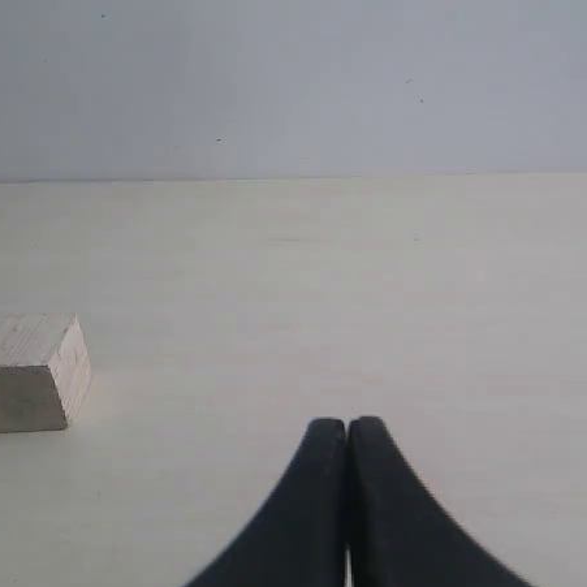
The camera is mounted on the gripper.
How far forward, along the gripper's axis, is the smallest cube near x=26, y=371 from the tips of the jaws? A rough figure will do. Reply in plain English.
The smallest cube near x=26, y=371 lies ahead of the gripper tips, along the gripper axis, by 22 centimeters.
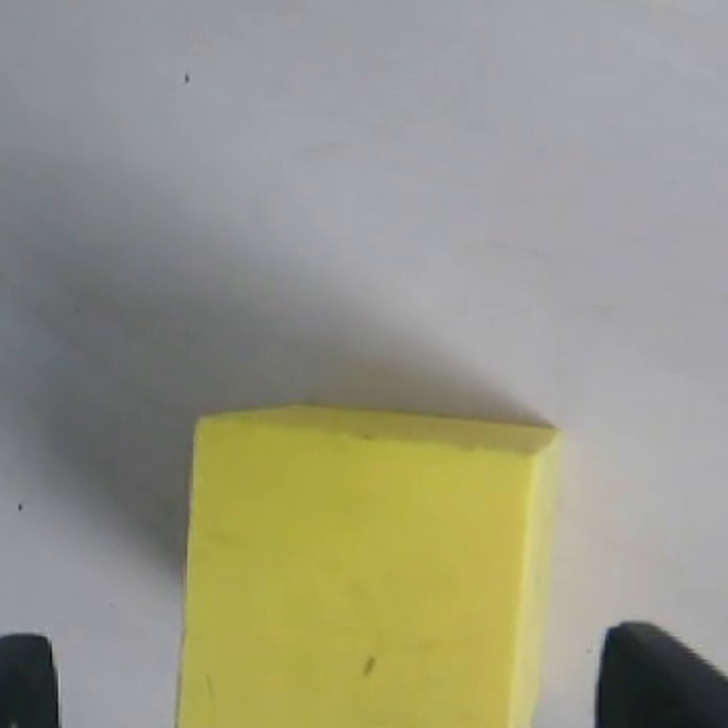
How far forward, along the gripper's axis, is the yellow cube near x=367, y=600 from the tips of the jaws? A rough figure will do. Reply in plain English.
The yellow cube near x=367, y=600 lies ahead of the gripper tips, along the gripper axis, by 5 centimeters.
